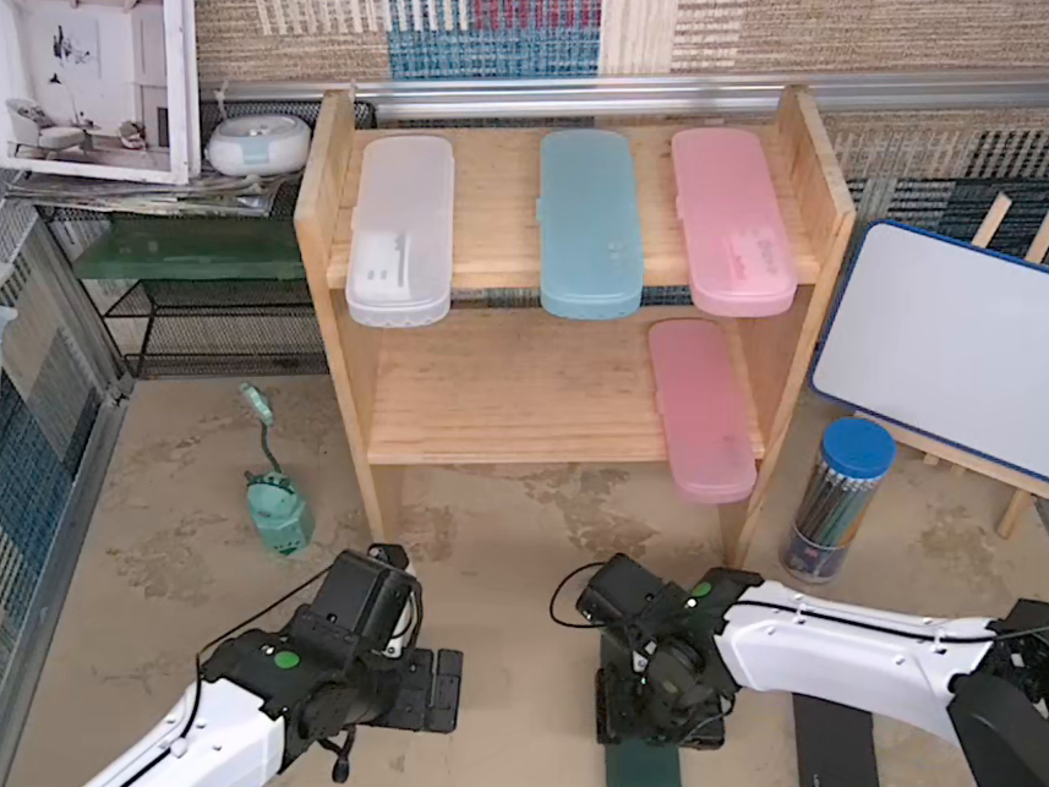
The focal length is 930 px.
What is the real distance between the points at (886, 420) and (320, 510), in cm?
66.2
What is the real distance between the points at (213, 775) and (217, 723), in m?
0.031
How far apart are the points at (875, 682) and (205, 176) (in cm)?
73.5
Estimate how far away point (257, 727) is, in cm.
54.8
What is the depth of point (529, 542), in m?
1.060
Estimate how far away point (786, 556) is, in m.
1.026
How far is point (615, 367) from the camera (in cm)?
93.1
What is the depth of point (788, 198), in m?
0.742
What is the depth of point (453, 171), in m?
0.762
